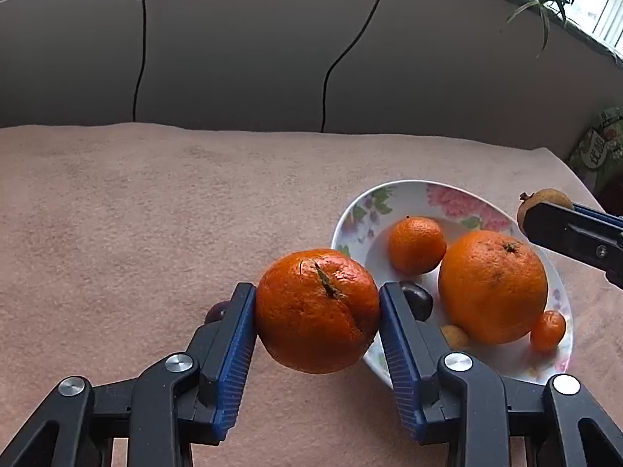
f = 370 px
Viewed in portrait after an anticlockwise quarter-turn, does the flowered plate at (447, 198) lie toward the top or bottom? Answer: Top.
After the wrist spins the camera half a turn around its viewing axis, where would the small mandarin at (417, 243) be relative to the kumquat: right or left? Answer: Right.
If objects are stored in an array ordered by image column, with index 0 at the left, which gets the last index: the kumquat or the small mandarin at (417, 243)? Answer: The kumquat.
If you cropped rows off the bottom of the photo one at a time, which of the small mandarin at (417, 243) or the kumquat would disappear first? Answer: The kumquat.
